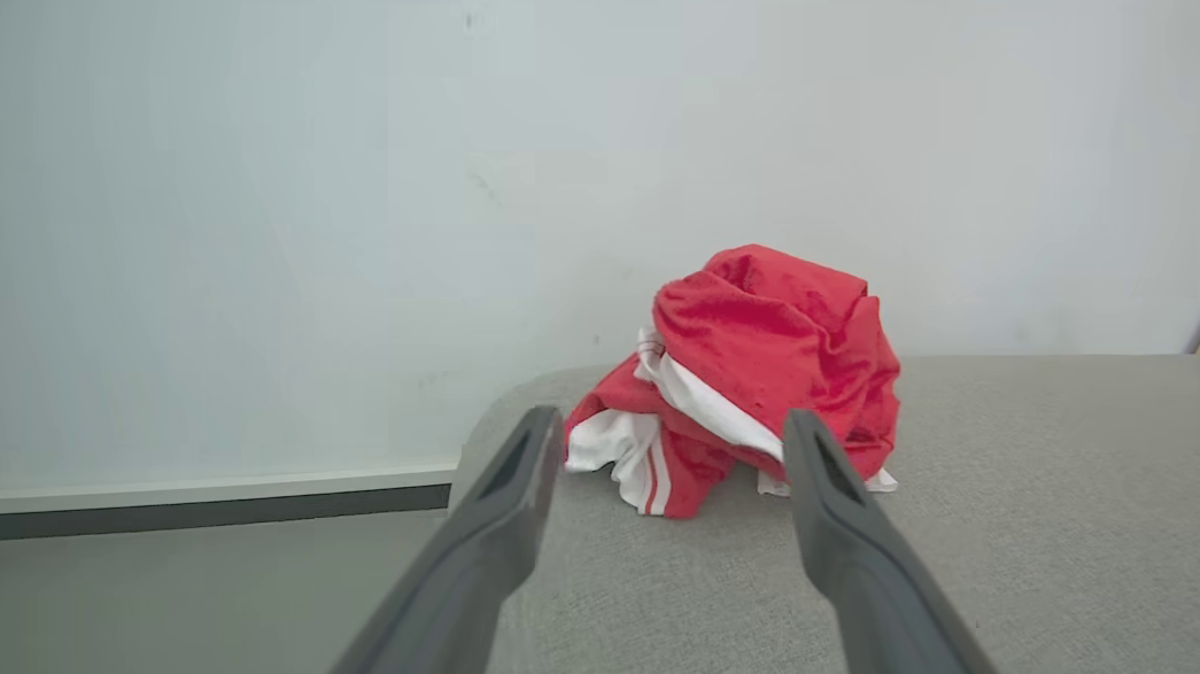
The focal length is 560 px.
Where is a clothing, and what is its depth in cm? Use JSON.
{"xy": [763, 366], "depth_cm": 26.2}
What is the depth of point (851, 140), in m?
0.69
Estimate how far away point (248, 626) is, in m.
0.57
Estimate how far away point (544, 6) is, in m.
0.53
